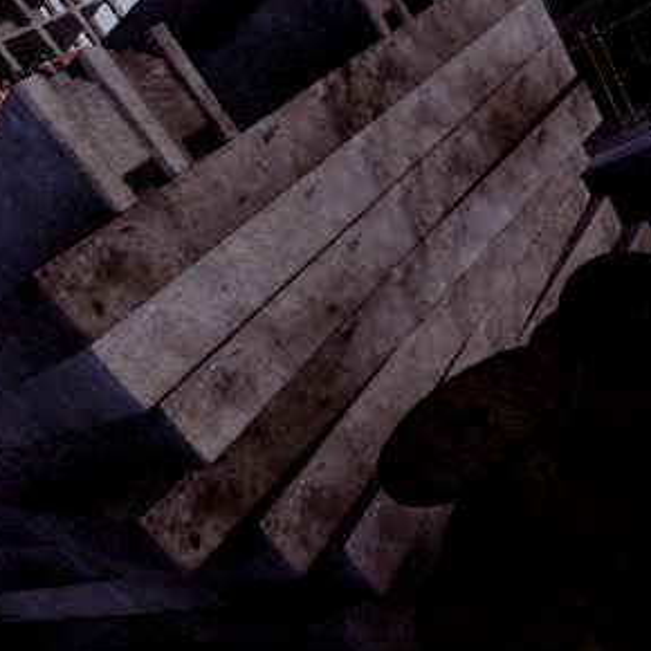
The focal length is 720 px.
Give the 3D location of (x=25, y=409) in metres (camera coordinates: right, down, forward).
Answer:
(-1.34, 0.40, 3.44)

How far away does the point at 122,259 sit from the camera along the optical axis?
9.21 feet

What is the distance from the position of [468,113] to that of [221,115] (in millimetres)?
1617

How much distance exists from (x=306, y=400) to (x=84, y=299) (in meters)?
1.01

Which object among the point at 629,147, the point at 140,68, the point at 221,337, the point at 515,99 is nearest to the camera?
the point at 221,337

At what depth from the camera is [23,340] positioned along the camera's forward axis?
297 centimetres

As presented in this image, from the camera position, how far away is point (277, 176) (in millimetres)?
3351

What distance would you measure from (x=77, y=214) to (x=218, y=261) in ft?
1.78

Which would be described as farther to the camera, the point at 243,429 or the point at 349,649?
the point at 349,649

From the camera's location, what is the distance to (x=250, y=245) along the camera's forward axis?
313 cm

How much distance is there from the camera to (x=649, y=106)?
89.7 feet

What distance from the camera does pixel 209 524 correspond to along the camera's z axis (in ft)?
9.40

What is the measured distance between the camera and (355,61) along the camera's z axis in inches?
151

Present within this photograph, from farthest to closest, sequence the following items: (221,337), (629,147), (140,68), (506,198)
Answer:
(629,147), (506,198), (140,68), (221,337)

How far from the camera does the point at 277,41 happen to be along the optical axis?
4350 millimetres

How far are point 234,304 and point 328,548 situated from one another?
1083 mm

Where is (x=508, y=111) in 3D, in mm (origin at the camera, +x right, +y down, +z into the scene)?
(1149, -1303, 4510)

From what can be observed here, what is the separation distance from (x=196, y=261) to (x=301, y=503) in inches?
41.9

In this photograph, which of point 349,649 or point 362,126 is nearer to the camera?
point 349,649

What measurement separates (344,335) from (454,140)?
1449 mm

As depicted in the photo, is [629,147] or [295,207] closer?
[295,207]

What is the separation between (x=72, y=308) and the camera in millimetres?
2653

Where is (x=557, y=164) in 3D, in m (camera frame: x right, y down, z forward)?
(1.48, -1.00, 4.53)
